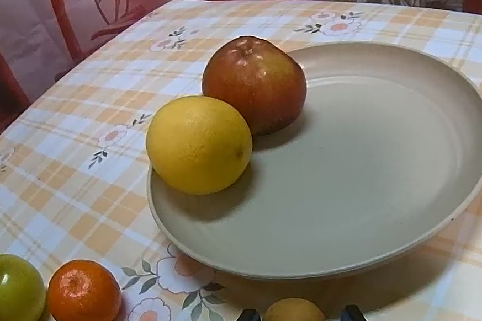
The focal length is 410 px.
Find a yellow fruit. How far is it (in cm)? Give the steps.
Location: (198, 139)
Opposite edges: (199, 96), (199, 194)
Apparent size = 194 - 96 = 98 px
Physical size ≈ 5.3 cm
Depth = focal length * physical size / apparent size = 410 * 5.3 / 98 = 22.2 cm
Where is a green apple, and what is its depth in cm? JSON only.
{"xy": [8, 287], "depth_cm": 18.5}
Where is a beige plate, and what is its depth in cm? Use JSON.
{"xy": [388, 150], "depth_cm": 22.9}
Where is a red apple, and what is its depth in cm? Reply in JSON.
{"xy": [250, 73], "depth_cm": 22.5}
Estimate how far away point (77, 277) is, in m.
0.181
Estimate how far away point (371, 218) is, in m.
0.202
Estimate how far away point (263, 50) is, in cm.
22.9
